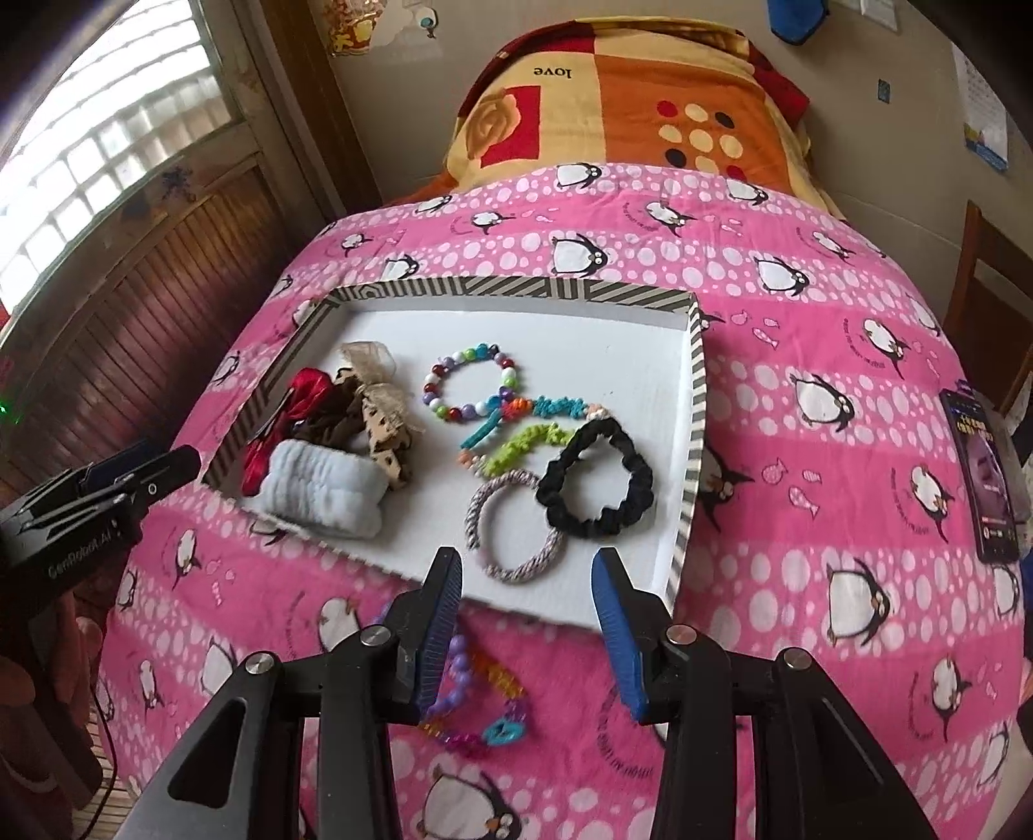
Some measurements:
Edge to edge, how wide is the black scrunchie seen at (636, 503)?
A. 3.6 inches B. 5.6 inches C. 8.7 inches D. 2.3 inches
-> D. 2.3 inches
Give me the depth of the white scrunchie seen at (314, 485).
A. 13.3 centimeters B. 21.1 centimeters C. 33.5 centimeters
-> B. 21.1 centimeters
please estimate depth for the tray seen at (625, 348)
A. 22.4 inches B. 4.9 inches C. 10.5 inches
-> C. 10.5 inches
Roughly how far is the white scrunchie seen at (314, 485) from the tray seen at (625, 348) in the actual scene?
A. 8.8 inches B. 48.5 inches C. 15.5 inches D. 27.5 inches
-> A. 8.8 inches
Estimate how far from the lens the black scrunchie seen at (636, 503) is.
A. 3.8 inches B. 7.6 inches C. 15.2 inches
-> B. 7.6 inches
